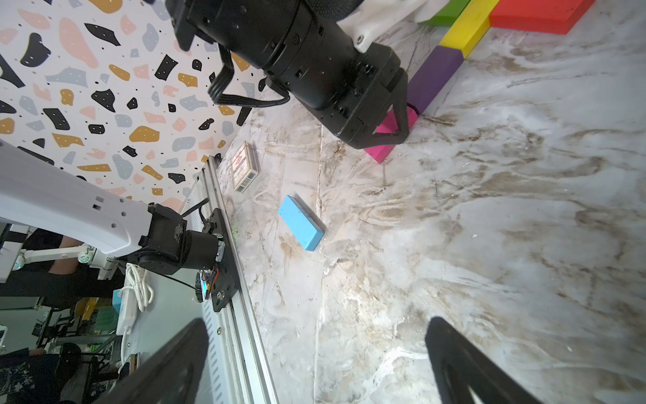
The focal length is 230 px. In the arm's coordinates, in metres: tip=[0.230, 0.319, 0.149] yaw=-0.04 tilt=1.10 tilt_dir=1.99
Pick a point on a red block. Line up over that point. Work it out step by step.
Red block: pixel (541, 15)
Spot straight below the gripper: (425, 326)
Error right in the image ≈ 0.137 m
Error up in the image ≈ 0.207 m
Image right, in the arm's axes = (cos(yaw), sin(yaw)) = (cos(-0.04), sin(-0.04)) = (0.999, -0.040)
Image up, in the arm's axes = (-sin(yaw), cos(yaw)) = (0.040, 0.999)
Move = error right × image right + error up × image up = 0.137 × (0.999, -0.040) + 0.207 × (0.040, 0.999) = (0.145, 0.201) m
Goal = tip + move = (0.230, 0.319) + (0.145, 0.201) = (0.375, 0.520) m
Distance to move = √(0.145² + 0.201²) = 0.248 m
Already lined up (within 0.02 m)? 0.248 ≥ 0.02, so no
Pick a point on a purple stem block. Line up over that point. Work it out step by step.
Purple stem block: pixel (445, 59)
Spot straight below the gripper: (425, 326)
Error right in the image ≈ 0.070 m
Error up in the image ≈ 0.221 m
Image right, in the arm's axes = (cos(yaw), sin(yaw)) = (cos(-0.04), sin(-0.04)) = (0.999, -0.040)
Image up, in the arm's axes = (-sin(yaw), cos(yaw)) = (0.040, 0.999)
Move = error right × image right + error up × image up = 0.070 × (0.999, -0.040) + 0.221 × (0.040, 0.999) = (0.079, 0.218) m
Goal = tip + move = (0.230, 0.319) + (0.079, 0.218) = (0.309, 0.537) m
Distance to move = √(0.079² + 0.218²) = 0.232 m
Already lined up (within 0.02 m)? 0.232 ≥ 0.02, so no
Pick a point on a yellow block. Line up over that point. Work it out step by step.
Yellow block: pixel (465, 34)
Spot straight below the gripper: (425, 326)
Error right in the image ≈ 0.092 m
Error up in the image ≈ 0.235 m
Image right, in the arm's axes = (cos(yaw), sin(yaw)) = (cos(-0.04), sin(-0.04)) = (0.999, -0.040)
Image up, in the arm's axes = (-sin(yaw), cos(yaw)) = (0.040, 0.999)
Move = error right × image right + error up × image up = 0.092 × (0.999, -0.040) + 0.235 × (0.040, 0.999) = (0.101, 0.231) m
Goal = tip + move = (0.230, 0.319) + (0.101, 0.231) = (0.331, 0.550) m
Distance to move = √(0.101² + 0.231²) = 0.252 m
Already lined up (within 0.02 m)? 0.252 ≥ 0.02, so no
